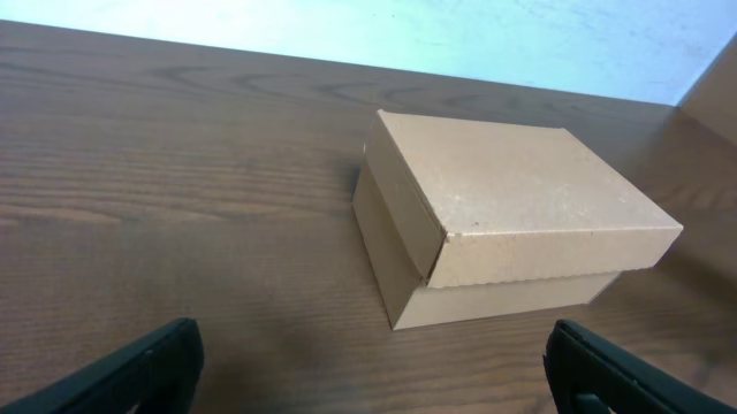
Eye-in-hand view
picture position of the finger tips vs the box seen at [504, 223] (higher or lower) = lower
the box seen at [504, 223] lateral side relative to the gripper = right
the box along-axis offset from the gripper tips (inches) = 5
